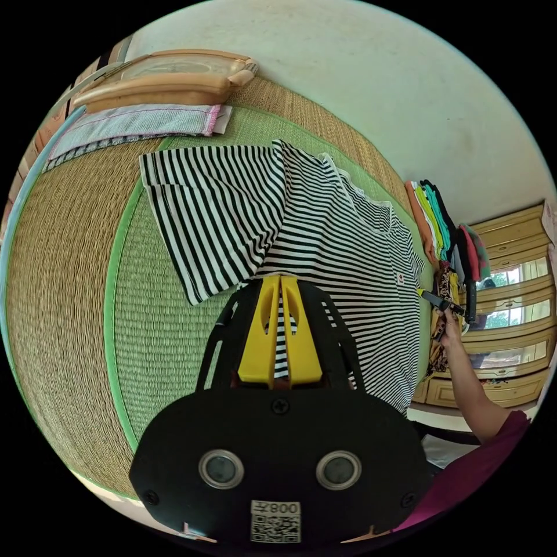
Determine whether the surface at (138, 250) is located at a distance greater than 10 inches from the camera. Format: JSON
Answer: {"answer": false}
Depth reading at the surface at (153, 357) (inches)? Format: JSON
Answer: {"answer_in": 5}
Tell me the distance between the camera and the surface at (173, 171). Use inches. Format: JSON
Answer: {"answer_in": 6}
Report the point-to-point distance between the surface at (259, 333) and the surface at (409, 356). Use inches. Format: JSON
Answer: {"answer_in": 23}
which is deeper the surface at (142, 349) or the surface at (259, 333)
Format: JSON
Answer: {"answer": "surface at (142, 349)"}
Is the surface at (409, 356) less than 7 inches from the camera? Format: JSON
Answer: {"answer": false}
